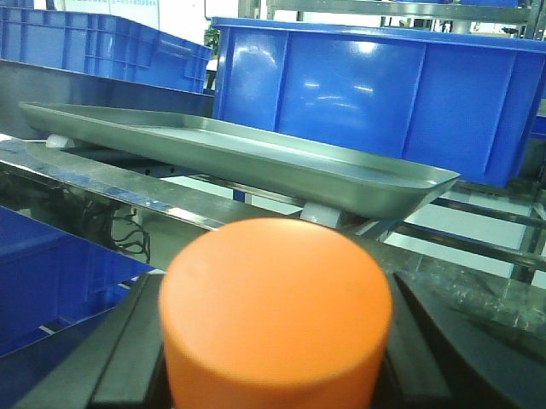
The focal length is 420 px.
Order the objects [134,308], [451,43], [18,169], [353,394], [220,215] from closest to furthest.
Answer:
1. [353,394]
2. [134,308]
3. [220,215]
4. [18,169]
5. [451,43]

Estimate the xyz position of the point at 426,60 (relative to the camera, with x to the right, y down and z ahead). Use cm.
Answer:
(19.3, -16.6, 53.9)

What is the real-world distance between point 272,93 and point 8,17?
2.272 ft

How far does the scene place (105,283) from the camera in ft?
2.825

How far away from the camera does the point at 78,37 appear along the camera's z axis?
0.842 meters

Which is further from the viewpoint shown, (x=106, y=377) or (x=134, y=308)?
(x=134, y=308)

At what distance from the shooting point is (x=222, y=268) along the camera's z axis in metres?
0.080

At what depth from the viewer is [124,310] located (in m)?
0.093

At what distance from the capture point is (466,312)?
0.188 metres

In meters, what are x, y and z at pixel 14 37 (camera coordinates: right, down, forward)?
(-0.566, -0.337, 0.934)

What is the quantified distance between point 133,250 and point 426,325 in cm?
18.6

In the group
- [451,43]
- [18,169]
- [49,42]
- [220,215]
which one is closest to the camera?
[220,215]

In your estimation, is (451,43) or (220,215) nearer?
(220,215)

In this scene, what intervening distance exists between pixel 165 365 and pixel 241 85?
2.021ft

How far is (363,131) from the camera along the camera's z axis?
0.587m

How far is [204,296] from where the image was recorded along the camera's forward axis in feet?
0.245

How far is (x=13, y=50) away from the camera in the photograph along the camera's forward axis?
94.3 centimetres

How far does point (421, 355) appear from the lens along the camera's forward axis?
83mm

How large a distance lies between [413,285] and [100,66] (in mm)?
853

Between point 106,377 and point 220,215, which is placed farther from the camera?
point 220,215

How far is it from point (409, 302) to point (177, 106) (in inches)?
29.23

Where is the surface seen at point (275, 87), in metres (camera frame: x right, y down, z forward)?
(0.004, -0.156, 0.635)

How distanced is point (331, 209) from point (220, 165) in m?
0.078
